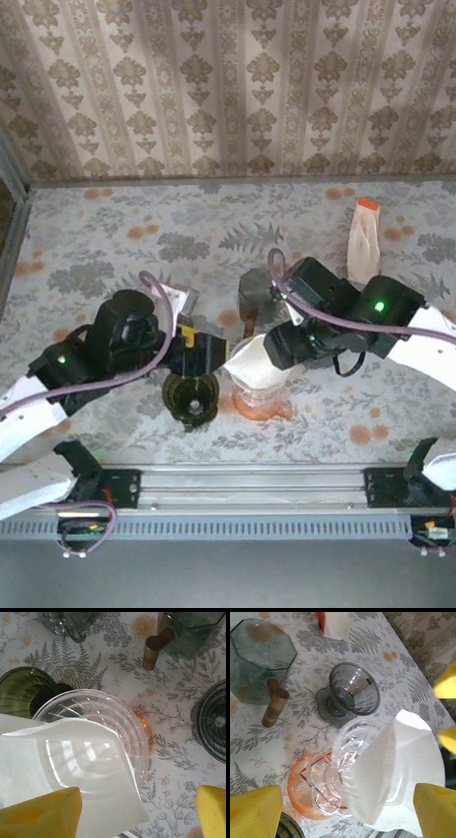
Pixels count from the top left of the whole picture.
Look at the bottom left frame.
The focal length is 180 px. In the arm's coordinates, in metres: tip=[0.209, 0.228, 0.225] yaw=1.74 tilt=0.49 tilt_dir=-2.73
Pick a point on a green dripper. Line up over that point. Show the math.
Green dripper: at (17, 697)
Spot straight below the gripper: (154, 750)
Offset right in the image ≈ -0.200 m
Offset up in the image ≈ 0.087 m
Image right, in the arm's axes = (cos(yaw), sin(yaw)) = (cos(1.74), sin(1.74)) = (-0.168, 0.986)
Image up, in the arm's axes = (-sin(yaw), cos(yaw)) = (-0.986, -0.168)
Move = offset right · image right + offset up · image up = -0.200 · (-0.168, 0.986) + 0.087 · (-0.986, -0.168) = (-0.052, -0.212) m
New position = tip + move = (0.209, 0.228) + (-0.052, -0.212) = (0.157, 0.016) m
Length of the move = √((-0.052)² + (-0.212)²) = 0.218 m
Already lined up (within 0.02 m)? 0.218 ≥ 0.02, so no
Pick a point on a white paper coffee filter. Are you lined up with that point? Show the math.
White paper coffee filter: at (54, 763)
Spot straight below the gripper: (154, 750)
Offset right in the image ≈ -0.084 m
Offset up in the image ≈ 0.004 m
Image right, in the arm's axes = (cos(yaw), sin(yaw)) = (cos(1.74), sin(1.74)) = (-0.168, 0.986)
Image up, in the arm's axes = (-sin(yaw), cos(yaw)) = (-0.986, -0.168)
Move = offset right · image right + offset up · image up = -0.084 · (-0.168, 0.986) + 0.004 · (-0.986, -0.168) = (0.010, -0.083) m
New position = tip + move = (0.209, 0.228) + (0.010, -0.083) = (0.219, 0.145) m
Length of the move = √(0.010² + (-0.083)²) = 0.084 m
Lined up (within 0.02 m)? 0.084 ≥ 0.02, so no
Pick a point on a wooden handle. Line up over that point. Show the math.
Wooden handle: at (154, 645)
Spot straight below the gripper: (154, 750)
Offset right in the image ≈ 0.007 m
Offset up in the image ≈ 0.131 m
Image right, in the arm's axes = (cos(yaw), sin(yaw)) = (cos(1.74), sin(1.74)) = (-0.168, 0.986)
Image up, in the arm's axes = (-sin(yaw), cos(yaw)) = (-0.986, -0.168)
Move = offset right · image right + offset up · image up = 0.007 · (-0.168, 0.986) + 0.131 · (-0.986, -0.168) = (-0.130, -0.015) m
New position = tip + move = (0.209, 0.228) + (-0.130, -0.015) = (0.079, 0.213) m
Length of the move = √((-0.130)² + (-0.015)²) = 0.131 m
Already lined up (within 0.02 m)? 0.131 ≥ 0.02, so no
